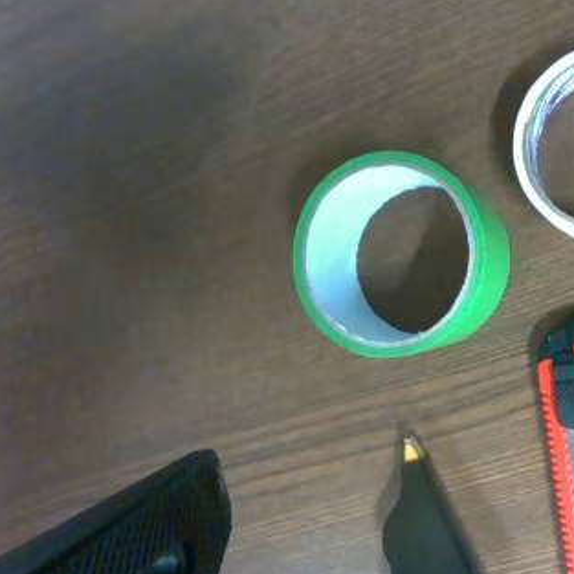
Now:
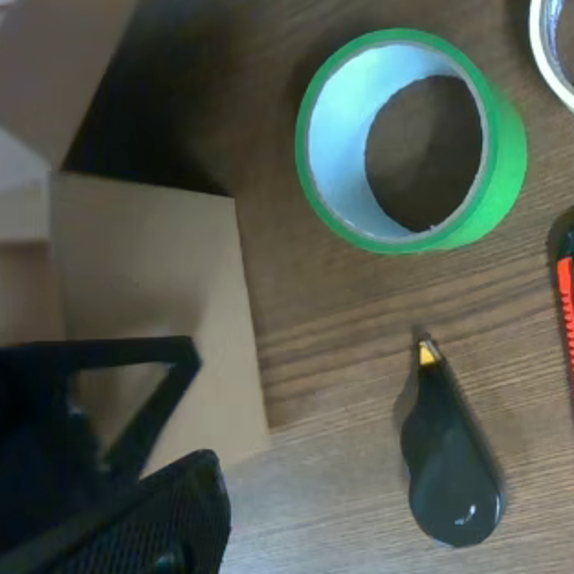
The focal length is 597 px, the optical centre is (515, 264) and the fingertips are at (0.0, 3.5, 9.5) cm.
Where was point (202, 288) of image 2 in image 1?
[193, 381]
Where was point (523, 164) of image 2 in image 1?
[506, 269]
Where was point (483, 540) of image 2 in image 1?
out of view
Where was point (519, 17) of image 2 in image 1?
[504, 139]
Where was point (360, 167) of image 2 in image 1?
[353, 274]
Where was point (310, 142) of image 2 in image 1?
[308, 250]
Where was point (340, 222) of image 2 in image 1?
[332, 326]
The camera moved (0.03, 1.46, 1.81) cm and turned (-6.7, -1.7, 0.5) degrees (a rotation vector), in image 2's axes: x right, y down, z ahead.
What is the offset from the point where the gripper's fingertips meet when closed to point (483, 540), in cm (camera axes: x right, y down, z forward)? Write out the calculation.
In image 1: out of view, so can't triangulate
Estimated depth ≈ 27.6 cm
Right of the camera = (x - centre x) × depth / focal length = (483 - 515) × 27.6 / 597 = -1.5 cm
Down from the camera = (y - centre y) × depth / focal length = (540 - 264) × 27.6 / 597 = 12.8 cm
From the fingertips = (right, down, depth) - fingertips = (-1.5, 12.8, 27.6) - (0.0, 3.5, 9.5) = (-1.5, 9.3, 18.1) cm
Between the fingers? no
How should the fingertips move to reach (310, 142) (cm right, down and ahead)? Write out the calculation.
In image 1: (308, 250)
Lens distortion: small
Corrected for the turn = (308, 250) rotated by (6.7, 1.7, -0.5) degrees = (325, 182)
Disparity in y = 182 - 142 = 40 px
Pixels from centre = 182 - 264 = -82 px
Depth = (focal length × move down - pixels from centre × move ahead) / disparity = (597 × 1.46 - (-82) × 1.81) / 40 = (871.62 - (-148.42)) / 40 = 1020.04 / 40 = 25.5 cm
Right of the camera = (x - centre x) × depth / focal length = (310 - 515) × 25.5 / 597 = -8.8 cm
Down from the camera = (y - centre y) × depth / focal length = (142 - 264) × 25.5 / 597 = -5.2 cm
From the fingertips = (right, down, depth) - fingertips = (-8.8, -5.2, 25.5) - (0.0, 3.5, 9.5) = (-8.8, -8.7, 16.0) cm
Between the fingers? no
